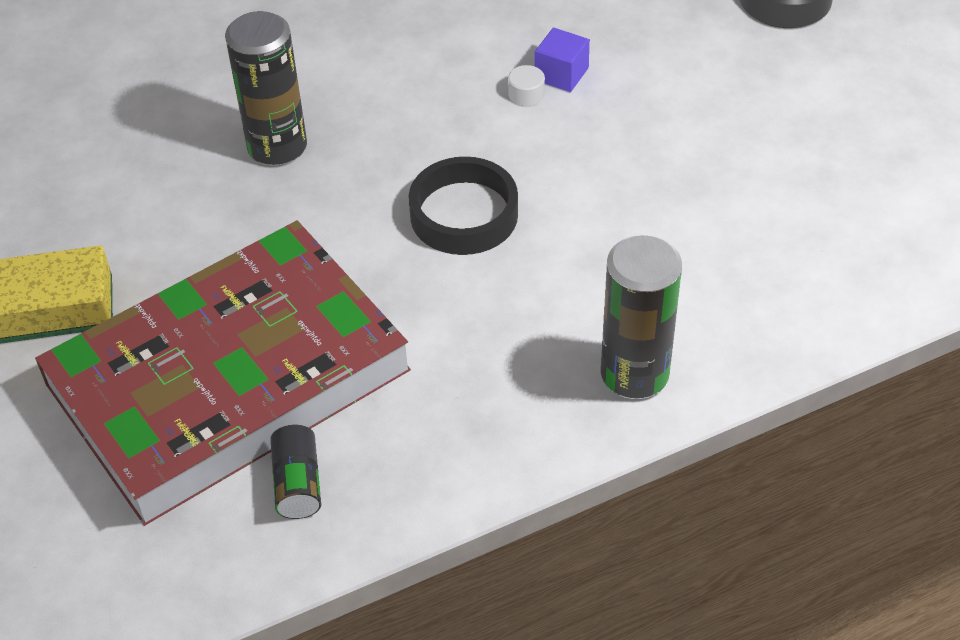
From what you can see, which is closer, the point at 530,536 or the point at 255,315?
the point at 255,315

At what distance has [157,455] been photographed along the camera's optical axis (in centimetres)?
110.7

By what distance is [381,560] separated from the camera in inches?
42.85

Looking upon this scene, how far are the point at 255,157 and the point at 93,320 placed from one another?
8.50 inches

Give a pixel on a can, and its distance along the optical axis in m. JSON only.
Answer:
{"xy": [267, 87], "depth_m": 1.269}

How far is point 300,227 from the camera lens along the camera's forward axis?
4.090 feet

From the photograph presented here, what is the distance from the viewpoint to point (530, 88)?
53.83 inches

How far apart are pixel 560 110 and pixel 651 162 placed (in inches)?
4.03

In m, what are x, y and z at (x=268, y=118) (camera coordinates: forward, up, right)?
(1.295, 0.170, -0.178)

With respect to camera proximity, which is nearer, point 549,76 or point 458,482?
point 458,482

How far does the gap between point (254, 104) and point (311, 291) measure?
186mm

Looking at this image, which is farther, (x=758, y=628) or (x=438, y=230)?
(x=758, y=628)

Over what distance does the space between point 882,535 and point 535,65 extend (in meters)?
0.865

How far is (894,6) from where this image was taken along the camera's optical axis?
1.459m

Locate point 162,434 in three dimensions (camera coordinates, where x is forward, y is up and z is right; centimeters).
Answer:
(111.9, -8.3, -23.1)

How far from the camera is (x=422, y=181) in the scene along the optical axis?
129.3cm

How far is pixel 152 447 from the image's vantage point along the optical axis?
1112mm

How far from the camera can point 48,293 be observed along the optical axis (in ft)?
3.958
